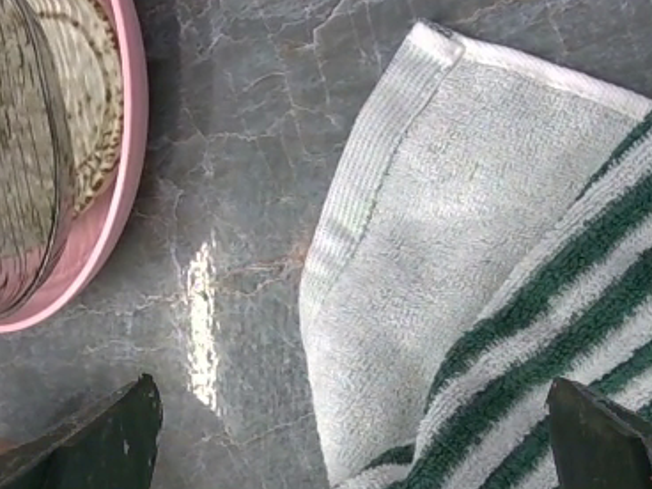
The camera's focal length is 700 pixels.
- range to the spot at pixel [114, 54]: 25.0 centimetres
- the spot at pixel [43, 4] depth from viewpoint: 28.7 centimetres
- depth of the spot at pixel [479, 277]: 20.6 centimetres
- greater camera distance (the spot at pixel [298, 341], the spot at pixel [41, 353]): the spot at pixel [41, 353]
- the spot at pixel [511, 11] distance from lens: 20.9 centimetres
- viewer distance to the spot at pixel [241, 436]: 27.7 centimetres
